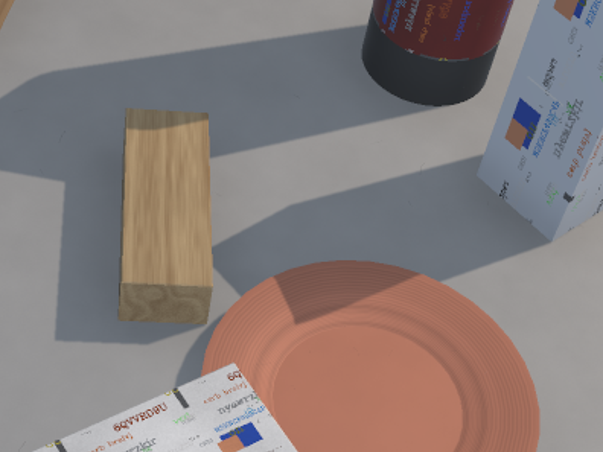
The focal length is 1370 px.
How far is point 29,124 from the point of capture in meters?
0.85

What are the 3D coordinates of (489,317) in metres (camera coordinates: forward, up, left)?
(0.782, -0.052, -0.107)

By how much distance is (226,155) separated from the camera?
856mm

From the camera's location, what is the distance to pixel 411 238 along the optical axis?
32.83 inches

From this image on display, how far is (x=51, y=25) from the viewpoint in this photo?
912mm

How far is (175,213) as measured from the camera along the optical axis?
2.531 ft

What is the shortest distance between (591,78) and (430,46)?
0.14 metres

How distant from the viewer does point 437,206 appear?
2.805 feet

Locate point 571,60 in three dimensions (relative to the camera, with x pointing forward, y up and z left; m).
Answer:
(0.771, 0.092, -0.150)

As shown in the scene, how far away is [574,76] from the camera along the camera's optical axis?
77.5 cm

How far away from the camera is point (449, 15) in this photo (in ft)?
2.81

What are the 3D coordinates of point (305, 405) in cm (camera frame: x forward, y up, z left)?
(73.6, -9.7, -0.2)

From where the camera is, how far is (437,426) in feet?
2.43
